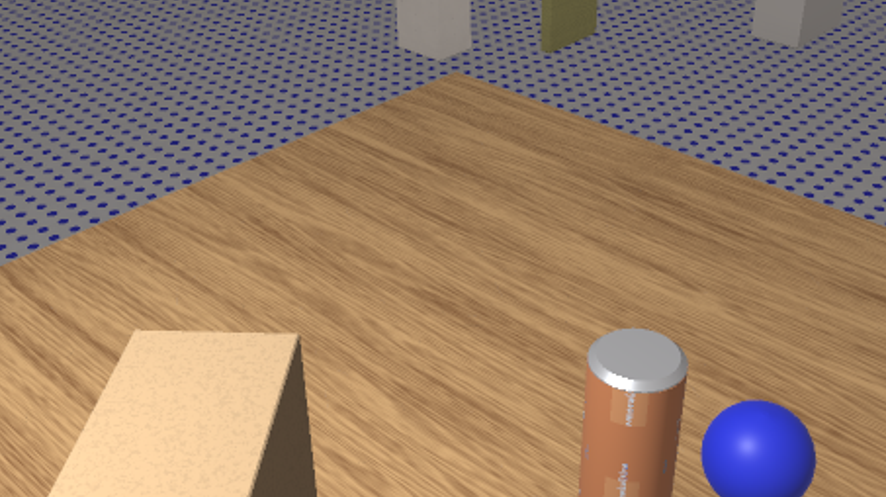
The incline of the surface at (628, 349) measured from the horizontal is 0 deg.
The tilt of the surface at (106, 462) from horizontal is 0 deg.
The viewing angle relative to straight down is 58 deg.
